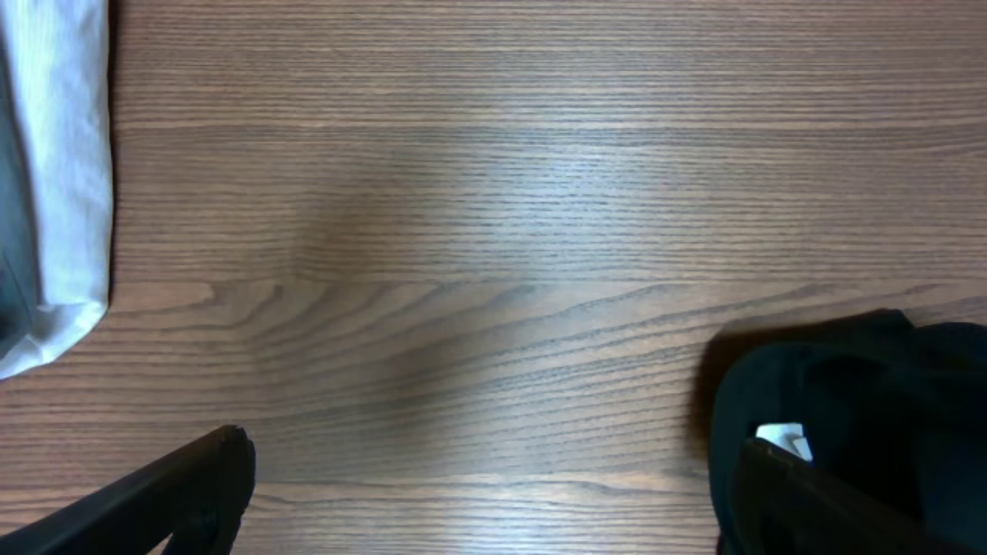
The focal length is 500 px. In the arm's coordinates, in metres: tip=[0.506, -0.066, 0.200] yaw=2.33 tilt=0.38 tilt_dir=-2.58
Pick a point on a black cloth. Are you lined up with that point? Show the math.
Black cloth: at (879, 383)
Going straight down, the gripper lands at: (466, 306)
Gap right in the picture: about 0.250 m
Gap up in the picture: about -0.044 m
Picture right, in the arm's axes = (cos(yaw), sin(yaw)) = (cos(2.33), sin(2.33)) = (-0.688, 0.725)
Picture up, in the arm's axes = (-sin(yaw), cos(yaw)) = (-0.725, -0.688)
Move = gap right * picture right + gap up * picture up = 0.250 * (-0.688, 0.725) + (-0.044) * (-0.725, -0.688) = (-0.140, 0.212) m
New position = tip + move = (0.506, -0.066) + (-0.140, 0.212) = (0.366, 0.146) m
Length of the move = sqrt((-0.140)^2 + 0.212^2) = 0.254 m
Lined up (within 0.02 m)? 0.254 >= 0.02, so no
